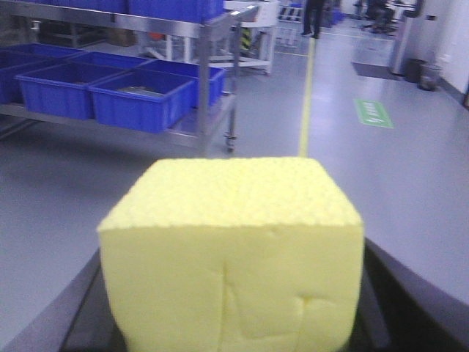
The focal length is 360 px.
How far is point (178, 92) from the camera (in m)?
1.723
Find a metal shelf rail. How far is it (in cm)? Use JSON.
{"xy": [193, 132], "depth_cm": 170.4}
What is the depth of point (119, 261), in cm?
7.6
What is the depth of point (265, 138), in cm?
266.9
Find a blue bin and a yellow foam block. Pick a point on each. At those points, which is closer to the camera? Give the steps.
Blue bin: pixel (122, 109), depth ≈ 160.0 cm
Yellow foam block: pixel (231, 254), depth ≈ 7.5 cm
Comparison: 7.5 < 160.0
Closer to the camera: yellow foam block
